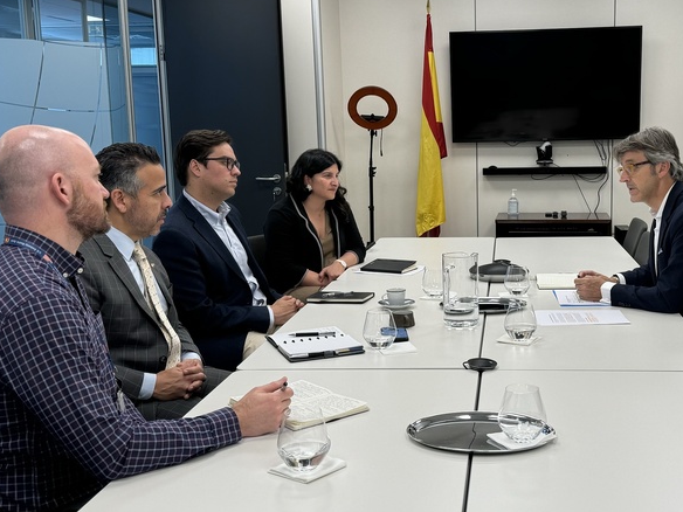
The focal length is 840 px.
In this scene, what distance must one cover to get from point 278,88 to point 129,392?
371cm

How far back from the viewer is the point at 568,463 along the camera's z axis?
1696mm

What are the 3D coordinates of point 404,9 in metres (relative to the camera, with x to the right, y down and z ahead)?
(0.54, -2.11, 7.17)

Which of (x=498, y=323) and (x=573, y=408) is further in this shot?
(x=498, y=323)

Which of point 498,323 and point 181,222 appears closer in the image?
point 498,323

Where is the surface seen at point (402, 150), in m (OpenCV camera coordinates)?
(0.54, -0.93, 7.40)

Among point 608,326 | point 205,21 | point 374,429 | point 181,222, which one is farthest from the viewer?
point 205,21

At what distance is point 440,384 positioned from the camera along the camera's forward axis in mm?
2267

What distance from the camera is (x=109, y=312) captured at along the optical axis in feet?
8.85

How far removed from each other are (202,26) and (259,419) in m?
4.47

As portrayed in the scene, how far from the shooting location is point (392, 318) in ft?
8.60

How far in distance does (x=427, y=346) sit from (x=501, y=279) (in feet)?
3.81

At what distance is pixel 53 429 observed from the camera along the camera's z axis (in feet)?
5.75

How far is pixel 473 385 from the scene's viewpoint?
2247 mm

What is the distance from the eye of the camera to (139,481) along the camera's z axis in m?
1.72

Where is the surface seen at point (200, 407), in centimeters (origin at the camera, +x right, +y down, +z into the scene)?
(-37, 39, 219)

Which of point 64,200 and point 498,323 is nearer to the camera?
point 64,200

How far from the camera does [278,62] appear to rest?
5.99 meters

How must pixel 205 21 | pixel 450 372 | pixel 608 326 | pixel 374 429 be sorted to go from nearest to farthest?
pixel 374 429 → pixel 450 372 → pixel 608 326 → pixel 205 21

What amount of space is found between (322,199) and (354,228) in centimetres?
26

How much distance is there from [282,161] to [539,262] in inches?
98.6

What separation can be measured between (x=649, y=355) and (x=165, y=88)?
4.31 metres

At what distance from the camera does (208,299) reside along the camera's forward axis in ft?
11.3
